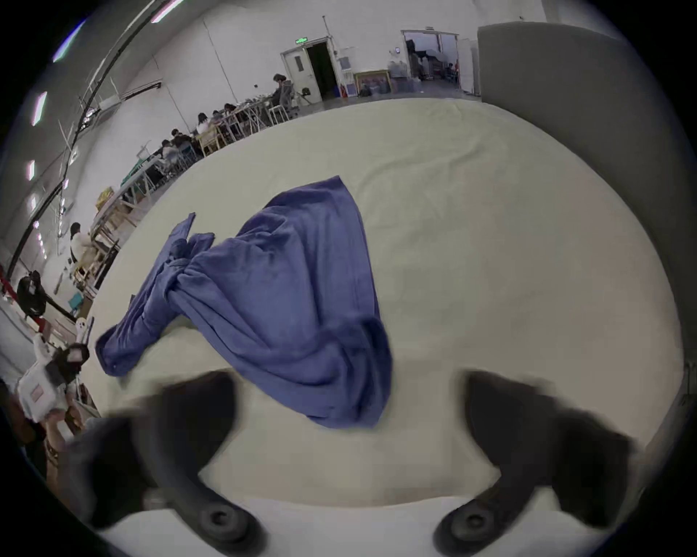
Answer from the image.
Operator: What is the distance between the point at (437, 328) and the point at (223, 149), measured point to point, in centimetres? Digits only.
Robot: 150.8
Operator: The point at (518, 334) is how far from the camera, in centimetres? Digits only.
Robot: 14.8
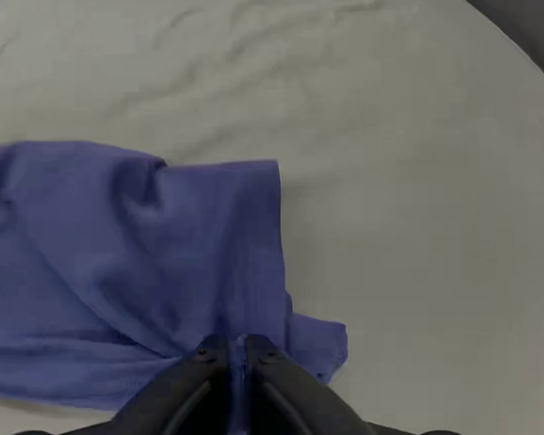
Operator: What is the distance between the point at (366, 59) and the point at (123, 12), measured point to point, in centimetres? Digits only.
Robot: 33.1
Operator: The point at (366, 59) is how far from the camera, in centimetres? Digits only.
Robot: 26.7
